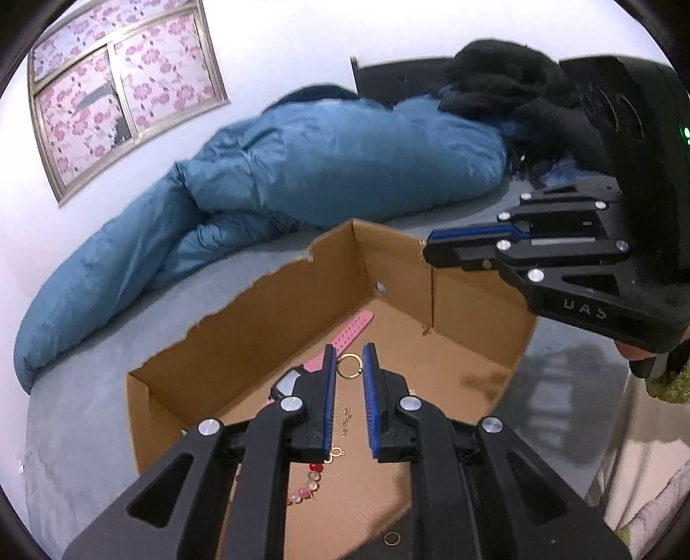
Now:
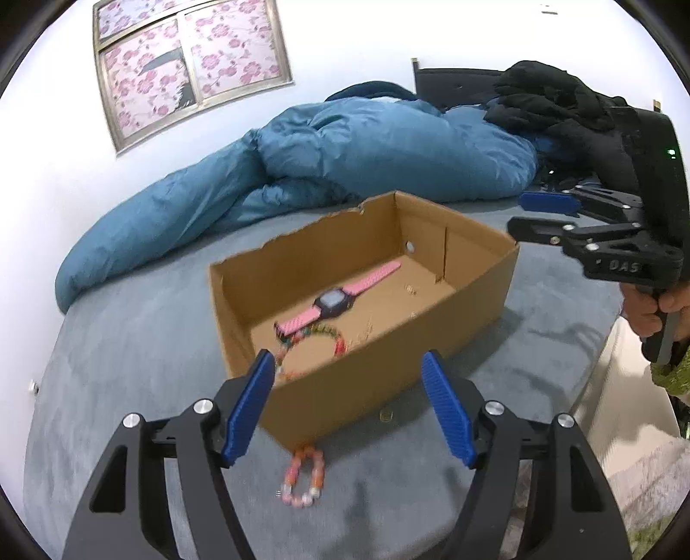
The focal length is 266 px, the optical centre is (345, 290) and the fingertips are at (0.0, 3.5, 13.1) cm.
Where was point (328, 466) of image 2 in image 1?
out of view
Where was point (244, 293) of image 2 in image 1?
[179, 393]
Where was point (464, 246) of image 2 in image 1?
[459, 290]
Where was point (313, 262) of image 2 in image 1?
[258, 337]
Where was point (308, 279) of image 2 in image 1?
[257, 360]
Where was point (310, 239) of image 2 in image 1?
[247, 310]
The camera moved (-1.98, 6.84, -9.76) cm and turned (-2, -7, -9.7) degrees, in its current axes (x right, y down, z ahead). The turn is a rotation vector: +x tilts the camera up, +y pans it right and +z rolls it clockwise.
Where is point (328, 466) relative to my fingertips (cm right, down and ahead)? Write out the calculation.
In image 1: out of view, so can't triangulate
Depth ≈ 20.1 cm
Right of the camera ≈ -1.6 cm
Down from the camera ≈ 15.9 cm
From the fingertips = (right, down, depth) - fingertips = (-1.6, 15.9, 20.1) - (0.0, 3.5, 13.1) = (-1.6, 12.4, 7.0) cm
Between the fingers? no
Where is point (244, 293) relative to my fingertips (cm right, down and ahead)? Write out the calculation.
In image 1: (179, 393)
Lens distortion: too large to triangulate
Depth ≈ 34.4 cm
Right of the camera ≈ -13.8 cm
Down from the camera ≈ 0.4 cm
From the fingertips = (right, down, depth) - fingertips = (-13.8, 0.4, 34.4) - (0.0, 3.5, 13.1) = (-13.8, -3.1, 21.3) cm
Between the fingers? no
